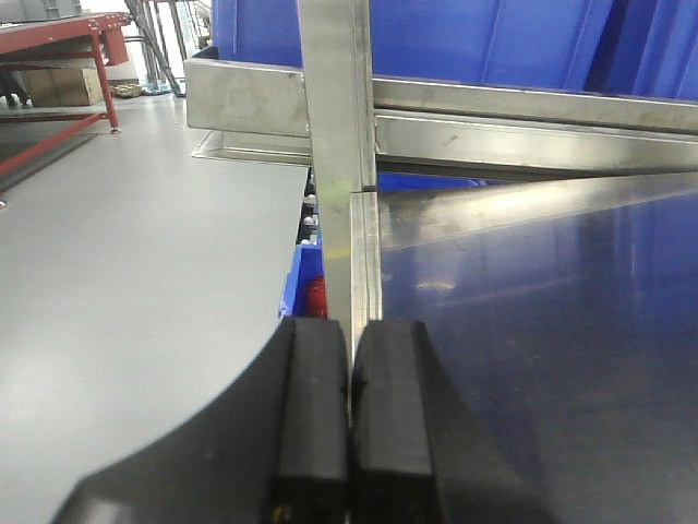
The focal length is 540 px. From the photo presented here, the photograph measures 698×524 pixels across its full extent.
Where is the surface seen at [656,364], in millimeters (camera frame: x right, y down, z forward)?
(183, 72, 310)

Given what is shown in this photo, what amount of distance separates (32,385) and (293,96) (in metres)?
1.119

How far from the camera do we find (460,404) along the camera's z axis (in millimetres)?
87

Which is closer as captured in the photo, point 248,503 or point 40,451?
point 248,503

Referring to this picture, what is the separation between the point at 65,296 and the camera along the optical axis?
65.15 inches

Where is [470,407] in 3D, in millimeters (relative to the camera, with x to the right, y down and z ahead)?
(70, 87, 279)

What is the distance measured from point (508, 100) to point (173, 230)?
1.669m

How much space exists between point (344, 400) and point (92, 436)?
1.220m

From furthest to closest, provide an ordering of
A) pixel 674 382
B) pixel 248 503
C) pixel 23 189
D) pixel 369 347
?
1. pixel 23 189
2. pixel 674 382
3. pixel 369 347
4. pixel 248 503

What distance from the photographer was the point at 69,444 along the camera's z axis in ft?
3.657

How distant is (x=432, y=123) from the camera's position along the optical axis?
0.526 metres

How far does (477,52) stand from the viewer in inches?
24.38

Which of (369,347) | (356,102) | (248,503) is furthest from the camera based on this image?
(356,102)

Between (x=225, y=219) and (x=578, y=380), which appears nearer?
(x=578, y=380)

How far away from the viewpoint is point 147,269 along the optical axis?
1770mm

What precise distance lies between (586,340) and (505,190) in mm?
219

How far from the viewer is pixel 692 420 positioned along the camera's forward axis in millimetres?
267

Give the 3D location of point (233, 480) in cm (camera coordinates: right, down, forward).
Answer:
(-1.2, 2.9, 6.4)

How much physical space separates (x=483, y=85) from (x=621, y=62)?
19.8 cm

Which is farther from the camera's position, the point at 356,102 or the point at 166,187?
the point at 166,187

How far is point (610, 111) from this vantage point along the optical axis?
1.820ft

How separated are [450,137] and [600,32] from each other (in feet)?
0.802

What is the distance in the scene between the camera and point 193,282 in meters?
1.661
